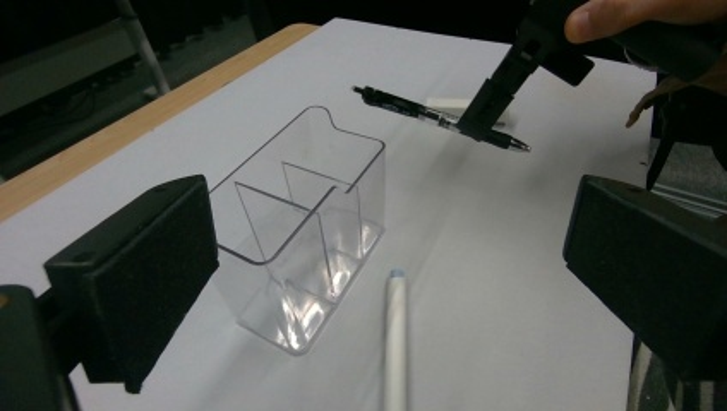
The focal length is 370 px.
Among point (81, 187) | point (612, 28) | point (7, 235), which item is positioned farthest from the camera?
point (81, 187)

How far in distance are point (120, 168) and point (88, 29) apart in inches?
59.44

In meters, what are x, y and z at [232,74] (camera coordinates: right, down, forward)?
(-0.202, -0.203, 0.572)

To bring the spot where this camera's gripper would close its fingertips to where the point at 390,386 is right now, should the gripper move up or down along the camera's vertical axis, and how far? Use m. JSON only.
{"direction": "down", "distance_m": 0.103}

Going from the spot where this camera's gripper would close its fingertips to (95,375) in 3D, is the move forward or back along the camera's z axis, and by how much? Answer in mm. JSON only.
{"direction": "back", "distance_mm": 52}

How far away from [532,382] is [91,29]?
1886 mm

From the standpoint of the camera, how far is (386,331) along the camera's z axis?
243 mm

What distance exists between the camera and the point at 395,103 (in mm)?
297

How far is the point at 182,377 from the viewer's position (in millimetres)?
235

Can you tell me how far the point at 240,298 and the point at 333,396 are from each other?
8.1cm

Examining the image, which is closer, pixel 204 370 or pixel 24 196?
pixel 204 370

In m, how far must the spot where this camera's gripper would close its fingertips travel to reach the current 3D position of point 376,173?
0.14

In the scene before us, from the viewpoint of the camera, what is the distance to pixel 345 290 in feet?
0.90

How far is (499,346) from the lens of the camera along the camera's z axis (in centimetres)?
23.9

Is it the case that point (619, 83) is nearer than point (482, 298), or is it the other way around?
point (482, 298)

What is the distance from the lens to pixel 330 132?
271mm

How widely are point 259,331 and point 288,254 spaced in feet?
0.30

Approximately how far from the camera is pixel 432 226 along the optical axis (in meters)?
0.31

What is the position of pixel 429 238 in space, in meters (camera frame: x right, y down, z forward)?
(0.054, 0.027, 0.304)

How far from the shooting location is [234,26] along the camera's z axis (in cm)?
244.3

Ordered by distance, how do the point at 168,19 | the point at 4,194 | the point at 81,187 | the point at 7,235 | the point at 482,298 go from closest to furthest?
the point at 482,298 < the point at 7,235 < the point at 81,187 < the point at 4,194 < the point at 168,19

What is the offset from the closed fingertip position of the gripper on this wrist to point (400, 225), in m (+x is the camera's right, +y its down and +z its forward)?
(0.021, 0.015, 0.205)

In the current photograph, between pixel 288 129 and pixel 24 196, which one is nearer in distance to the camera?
pixel 288 129

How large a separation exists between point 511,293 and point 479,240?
0.167 feet

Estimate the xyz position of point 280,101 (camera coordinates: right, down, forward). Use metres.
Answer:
(-0.105, -0.132, 0.471)

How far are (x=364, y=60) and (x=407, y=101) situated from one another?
27.5cm

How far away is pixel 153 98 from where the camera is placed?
1.78 m
